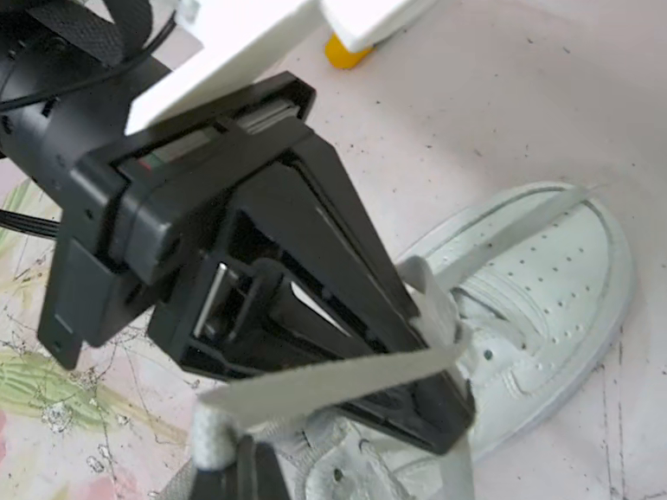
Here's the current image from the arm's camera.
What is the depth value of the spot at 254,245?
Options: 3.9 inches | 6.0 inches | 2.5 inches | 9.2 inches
6.0 inches
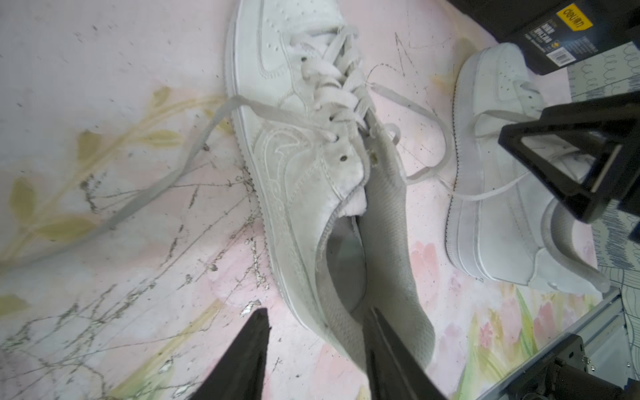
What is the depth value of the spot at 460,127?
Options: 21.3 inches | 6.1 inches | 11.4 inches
11.4 inches
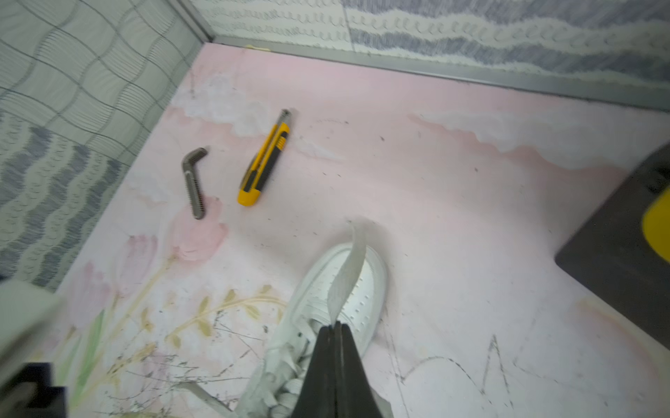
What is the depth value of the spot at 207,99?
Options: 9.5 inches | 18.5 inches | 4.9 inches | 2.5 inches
18.5 inches
